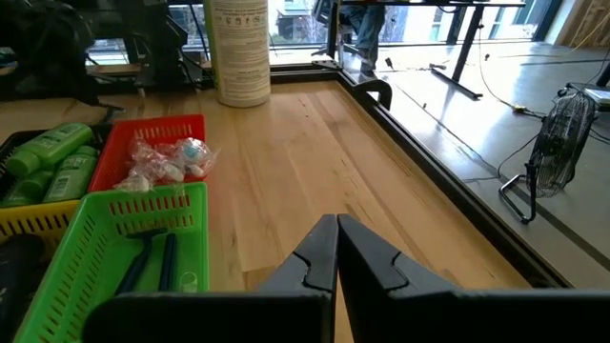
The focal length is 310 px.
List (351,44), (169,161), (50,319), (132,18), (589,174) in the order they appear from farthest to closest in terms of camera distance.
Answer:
(351,44) > (589,174) > (132,18) > (169,161) > (50,319)

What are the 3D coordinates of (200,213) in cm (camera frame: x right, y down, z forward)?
(-11.2, 4.3, 31.1)

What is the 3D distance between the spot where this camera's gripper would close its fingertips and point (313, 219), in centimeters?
25.4

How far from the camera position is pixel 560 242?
4.790 ft

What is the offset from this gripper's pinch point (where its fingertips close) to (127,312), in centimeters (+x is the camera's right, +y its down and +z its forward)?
(-3.1, -0.3, -7.5)

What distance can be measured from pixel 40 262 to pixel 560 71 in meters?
4.813

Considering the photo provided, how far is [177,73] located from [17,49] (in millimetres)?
250

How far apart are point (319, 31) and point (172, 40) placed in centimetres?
310.7

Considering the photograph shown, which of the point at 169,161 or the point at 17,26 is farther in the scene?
the point at 17,26

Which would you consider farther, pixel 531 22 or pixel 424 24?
pixel 531 22

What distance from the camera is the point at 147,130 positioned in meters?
0.415

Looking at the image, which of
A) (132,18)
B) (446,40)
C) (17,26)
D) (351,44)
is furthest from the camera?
(446,40)

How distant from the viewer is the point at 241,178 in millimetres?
412

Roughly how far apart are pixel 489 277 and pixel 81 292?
0.371 metres

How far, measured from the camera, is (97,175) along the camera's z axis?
0.312 m

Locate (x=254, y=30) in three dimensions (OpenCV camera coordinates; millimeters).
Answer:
(-95, -234, 509)

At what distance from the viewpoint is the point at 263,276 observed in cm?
29.5

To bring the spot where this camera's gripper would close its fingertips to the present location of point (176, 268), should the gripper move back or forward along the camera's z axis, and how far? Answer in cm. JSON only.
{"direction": "forward", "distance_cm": 18.3}

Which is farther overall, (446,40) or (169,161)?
(446,40)

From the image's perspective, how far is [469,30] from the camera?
2855mm

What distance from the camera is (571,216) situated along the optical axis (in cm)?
161.2

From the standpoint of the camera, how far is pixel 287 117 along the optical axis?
0.561m

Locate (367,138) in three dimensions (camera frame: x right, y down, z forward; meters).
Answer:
(0.094, -0.055, 0.517)

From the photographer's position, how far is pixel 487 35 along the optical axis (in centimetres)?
399.5

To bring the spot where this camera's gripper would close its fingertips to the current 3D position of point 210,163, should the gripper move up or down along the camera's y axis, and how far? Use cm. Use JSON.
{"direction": "up", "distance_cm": 2.7}

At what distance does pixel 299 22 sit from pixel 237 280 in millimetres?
3473

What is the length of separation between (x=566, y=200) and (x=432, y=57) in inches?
93.55
